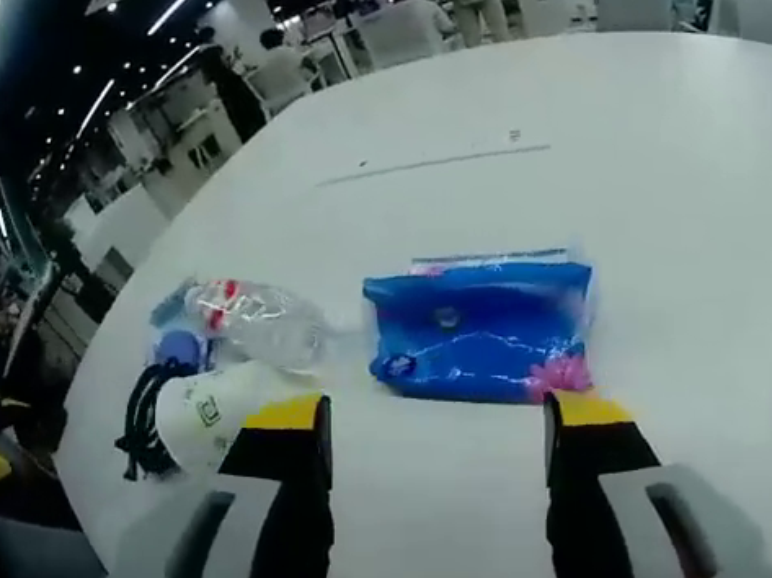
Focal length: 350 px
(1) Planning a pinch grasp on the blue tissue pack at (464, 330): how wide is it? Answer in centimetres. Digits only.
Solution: 7.6
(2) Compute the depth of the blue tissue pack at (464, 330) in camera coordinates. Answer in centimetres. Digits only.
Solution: 19.4
